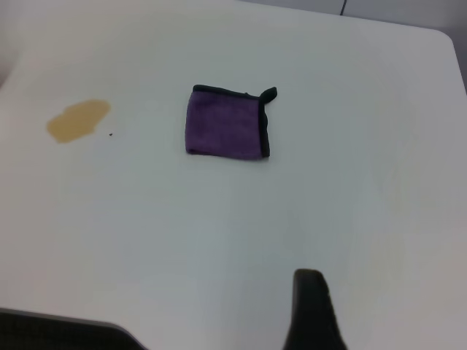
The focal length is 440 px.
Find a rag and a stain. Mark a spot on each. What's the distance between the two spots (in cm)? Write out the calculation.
Rag: pixel (225, 132), depth: about 59.8 cm
Stain: pixel (76, 120), depth: about 60.4 cm
Gap across the image: about 20.1 cm
Depth gap = 60.4 - 59.8 = 0.6 cm
Straight-line distance = sqrt(gap across the image^2 + depth gap^2) = sqrt(20.1^2 + 0.6^2) = 20.1 cm
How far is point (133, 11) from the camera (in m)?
0.74
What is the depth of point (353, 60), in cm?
71.7
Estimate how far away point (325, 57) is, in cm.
71.5
